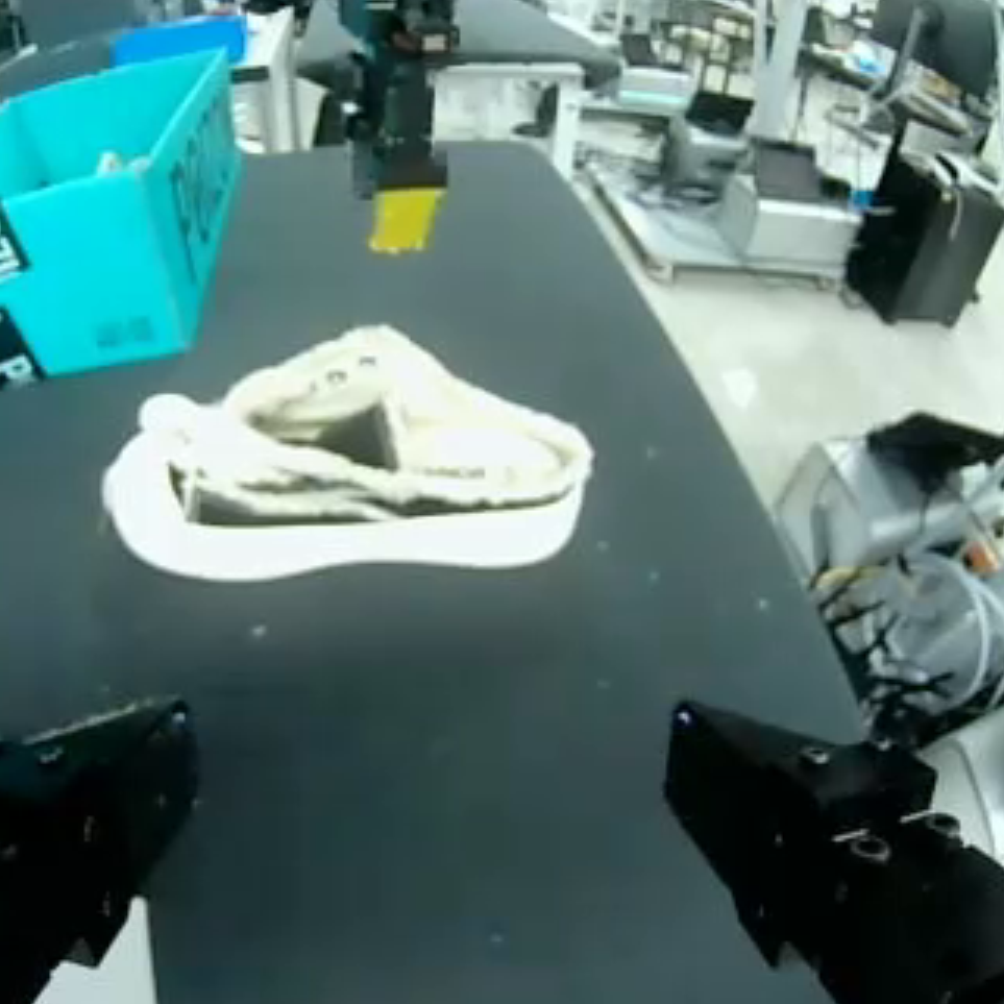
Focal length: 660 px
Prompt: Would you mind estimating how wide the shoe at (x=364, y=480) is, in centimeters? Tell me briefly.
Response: Something like 11.7 centimetres.

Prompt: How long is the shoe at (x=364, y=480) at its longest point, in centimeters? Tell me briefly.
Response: Approximately 25.9 centimetres.

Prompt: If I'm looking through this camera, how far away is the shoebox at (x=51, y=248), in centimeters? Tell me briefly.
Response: 38.5 centimetres or so.

